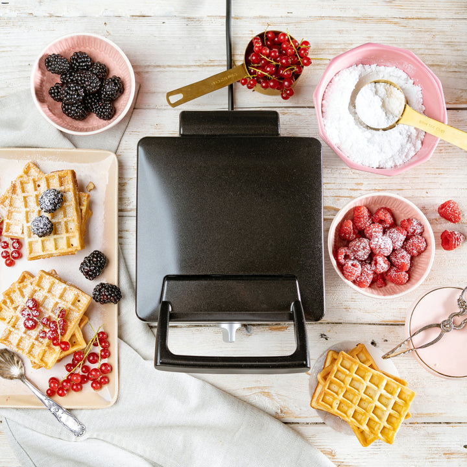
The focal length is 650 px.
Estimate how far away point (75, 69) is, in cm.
78.9
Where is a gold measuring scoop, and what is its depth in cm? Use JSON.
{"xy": [220, 80], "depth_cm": 78.3}
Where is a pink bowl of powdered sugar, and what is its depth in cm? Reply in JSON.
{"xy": [374, 141], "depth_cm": 76.7}
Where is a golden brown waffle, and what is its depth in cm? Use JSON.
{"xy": [364, 398], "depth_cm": 75.7}
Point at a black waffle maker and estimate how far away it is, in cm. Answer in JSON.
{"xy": [229, 233], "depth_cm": 72.8}
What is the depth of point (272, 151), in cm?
73.2
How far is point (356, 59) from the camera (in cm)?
77.8
